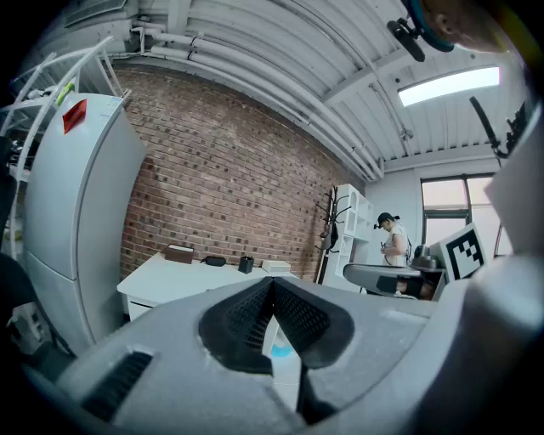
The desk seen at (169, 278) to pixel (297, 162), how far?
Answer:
1.639m
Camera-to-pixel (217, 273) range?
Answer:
0.836m
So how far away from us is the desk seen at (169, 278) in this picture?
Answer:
0.549m
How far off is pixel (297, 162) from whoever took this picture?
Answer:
1.509m
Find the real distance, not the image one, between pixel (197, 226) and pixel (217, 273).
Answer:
0.414m
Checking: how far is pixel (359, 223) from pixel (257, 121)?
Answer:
1.948m
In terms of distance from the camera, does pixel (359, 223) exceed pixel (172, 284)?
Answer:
yes
